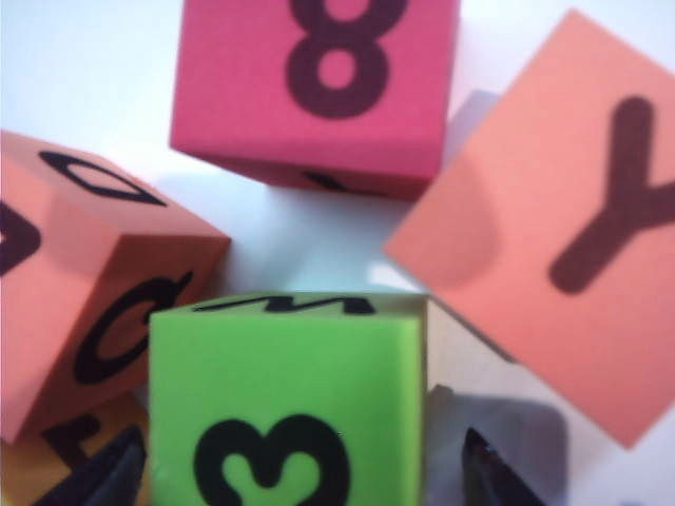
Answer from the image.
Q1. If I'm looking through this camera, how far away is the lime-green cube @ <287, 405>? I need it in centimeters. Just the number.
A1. 8.6

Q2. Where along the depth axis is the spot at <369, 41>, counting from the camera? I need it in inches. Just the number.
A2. 3.2

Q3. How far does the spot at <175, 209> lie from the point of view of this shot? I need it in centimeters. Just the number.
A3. 13.3

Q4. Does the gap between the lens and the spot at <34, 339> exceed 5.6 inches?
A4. No.

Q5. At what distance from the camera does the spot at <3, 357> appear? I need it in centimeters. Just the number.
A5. 9.6

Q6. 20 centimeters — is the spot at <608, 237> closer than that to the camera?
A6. Yes.

